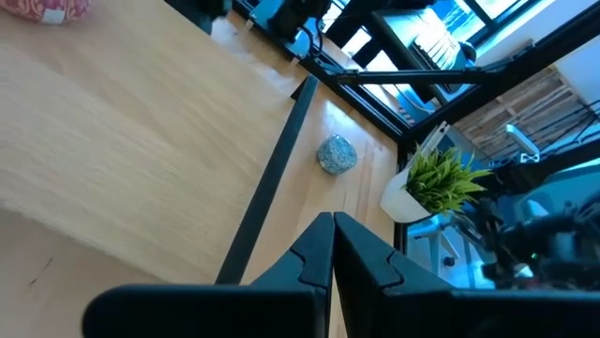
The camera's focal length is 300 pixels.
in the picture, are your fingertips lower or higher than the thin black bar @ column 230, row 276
higher
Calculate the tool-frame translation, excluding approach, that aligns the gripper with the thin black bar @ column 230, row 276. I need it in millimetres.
left: 45 mm, down: 42 mm
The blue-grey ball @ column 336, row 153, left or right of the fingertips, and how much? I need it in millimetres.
right: 41 mm
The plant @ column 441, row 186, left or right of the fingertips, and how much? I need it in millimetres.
right: 201 mm
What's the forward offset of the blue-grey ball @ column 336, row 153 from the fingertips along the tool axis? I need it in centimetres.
roughly 36.6 cm
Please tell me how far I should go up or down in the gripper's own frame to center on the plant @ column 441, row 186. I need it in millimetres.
down: 124 mm
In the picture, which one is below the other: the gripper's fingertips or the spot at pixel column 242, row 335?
the spot at pixel column 242, row 335
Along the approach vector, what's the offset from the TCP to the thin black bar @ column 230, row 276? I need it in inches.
roughly 0.9 in
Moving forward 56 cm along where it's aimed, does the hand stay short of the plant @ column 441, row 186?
no
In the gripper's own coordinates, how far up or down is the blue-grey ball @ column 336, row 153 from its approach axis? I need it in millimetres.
down: 81 mm
